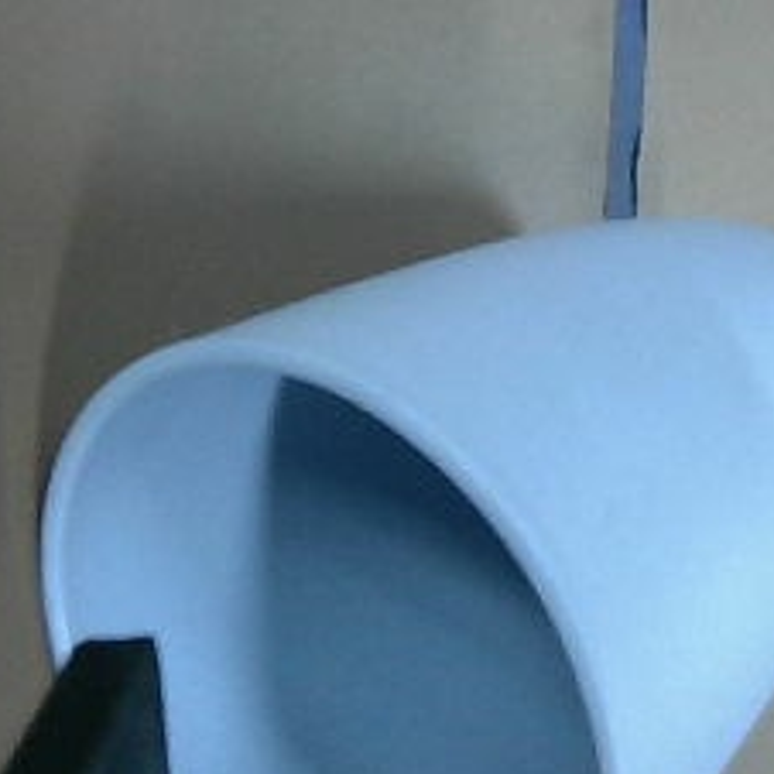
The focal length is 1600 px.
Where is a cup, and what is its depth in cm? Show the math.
Location: (648, 450)
Endpoints: (159, 354), (731, 748)
Size in the image = √((731 - 159)² + (748 - 354)²) = 695 px
Physical size ≈ 7.4 cm
Depth = focal length · physical size / size in the image = 1600 · 7.4 / 695 = 17.0 cm
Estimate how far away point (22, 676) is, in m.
0.194
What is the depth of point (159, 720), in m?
0.143
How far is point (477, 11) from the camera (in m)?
0.240
